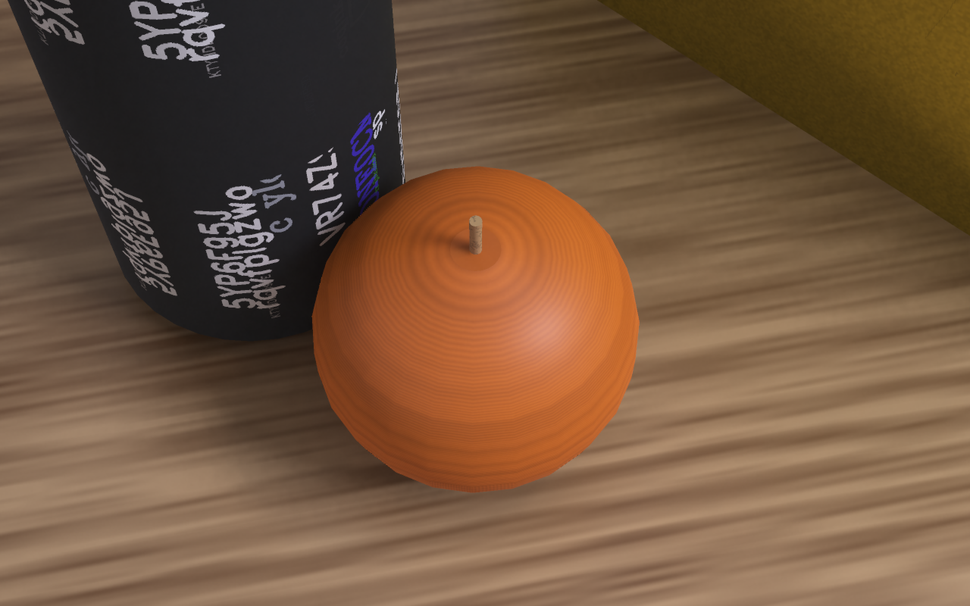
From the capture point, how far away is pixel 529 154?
36.8cm

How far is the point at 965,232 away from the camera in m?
0.356

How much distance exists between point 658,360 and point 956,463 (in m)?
0.073

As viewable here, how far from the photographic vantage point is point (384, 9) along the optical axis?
27.6cm

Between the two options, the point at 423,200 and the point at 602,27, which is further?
the point at 602,27

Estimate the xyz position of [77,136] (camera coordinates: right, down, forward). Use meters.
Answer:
(-0.082, -0.033, 0.280)

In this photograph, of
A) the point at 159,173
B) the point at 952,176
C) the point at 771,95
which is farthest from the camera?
the point at 771,95

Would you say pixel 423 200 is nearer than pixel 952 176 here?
Yes

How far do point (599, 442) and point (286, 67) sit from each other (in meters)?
0.122

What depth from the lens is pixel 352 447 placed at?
325 mm

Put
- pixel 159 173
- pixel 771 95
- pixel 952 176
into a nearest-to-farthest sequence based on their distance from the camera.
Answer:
pixel 159 173 → pixel 952 176 → pixel 771 95

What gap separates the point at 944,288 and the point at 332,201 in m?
0.157

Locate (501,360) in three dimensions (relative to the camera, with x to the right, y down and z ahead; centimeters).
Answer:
(0.3, 1.1, 27.0)

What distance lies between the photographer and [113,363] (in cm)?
33.6

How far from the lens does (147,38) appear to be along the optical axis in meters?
0.238

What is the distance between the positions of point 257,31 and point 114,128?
4.1 cm

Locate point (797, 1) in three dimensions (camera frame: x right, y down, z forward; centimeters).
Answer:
(7.6, -7.4, 34.0)

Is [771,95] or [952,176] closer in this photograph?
[952,176]

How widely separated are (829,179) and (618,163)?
0.055 meters

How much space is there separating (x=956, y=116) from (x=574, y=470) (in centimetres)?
12.4

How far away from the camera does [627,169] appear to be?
36.6 centimetres

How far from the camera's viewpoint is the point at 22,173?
36.4 cm

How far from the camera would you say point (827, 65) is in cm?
34.9
